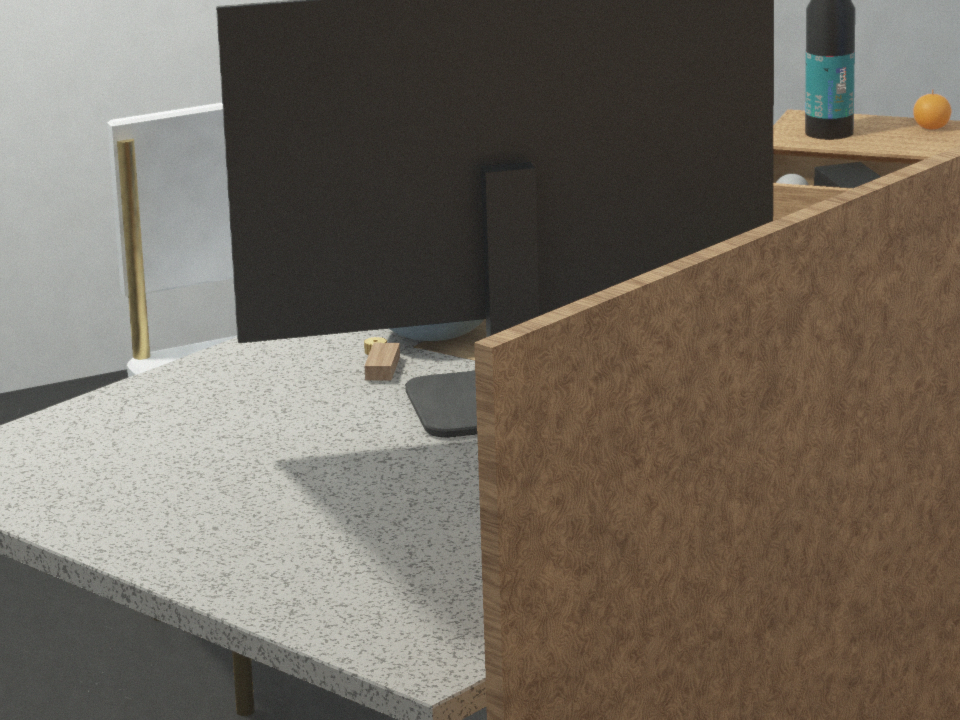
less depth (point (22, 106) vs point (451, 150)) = point (451, 150)
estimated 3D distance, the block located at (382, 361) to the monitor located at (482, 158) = 32 cm
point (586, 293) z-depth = 329 cm
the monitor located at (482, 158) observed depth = 322 cm
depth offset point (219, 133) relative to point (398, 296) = 142 cm
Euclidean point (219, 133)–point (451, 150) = 152 cm
